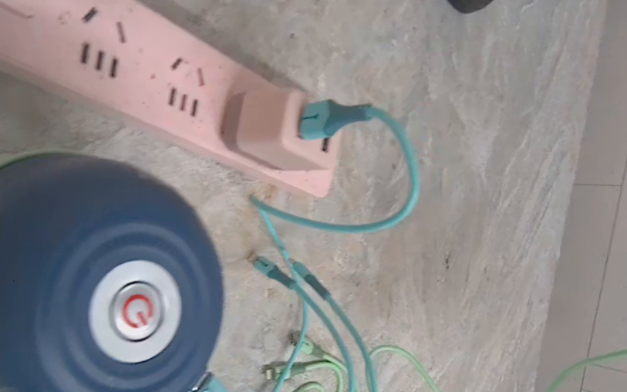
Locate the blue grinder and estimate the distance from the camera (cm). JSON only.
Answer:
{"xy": [75, 293], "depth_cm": 13.8}

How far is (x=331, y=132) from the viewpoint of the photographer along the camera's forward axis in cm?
23.6

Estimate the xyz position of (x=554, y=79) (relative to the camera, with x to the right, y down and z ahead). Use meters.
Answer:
(0.277, -0.117, 0.645)

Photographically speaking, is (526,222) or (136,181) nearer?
(136,181)

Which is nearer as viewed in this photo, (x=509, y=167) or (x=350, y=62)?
(x=350, y=62)

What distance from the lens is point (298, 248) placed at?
0.356 meters

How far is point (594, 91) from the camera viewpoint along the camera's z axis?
0.772 m

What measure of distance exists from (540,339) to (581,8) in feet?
1.269

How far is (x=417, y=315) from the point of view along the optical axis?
470 mm

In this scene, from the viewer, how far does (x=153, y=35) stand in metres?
0.246

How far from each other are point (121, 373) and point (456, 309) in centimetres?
43.4

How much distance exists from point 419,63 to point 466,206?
0.485 ft

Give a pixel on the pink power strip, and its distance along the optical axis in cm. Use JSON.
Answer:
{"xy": [32, 15], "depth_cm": 21.1}

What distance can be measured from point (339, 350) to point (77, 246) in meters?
0.286

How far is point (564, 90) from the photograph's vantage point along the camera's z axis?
66.7 cm

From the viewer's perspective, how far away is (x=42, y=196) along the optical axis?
14.4 centimetres

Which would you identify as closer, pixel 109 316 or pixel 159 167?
pixel 109 316

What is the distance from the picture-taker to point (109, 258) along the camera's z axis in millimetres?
145

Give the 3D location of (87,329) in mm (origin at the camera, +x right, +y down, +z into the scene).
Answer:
(-64, 36, 139)
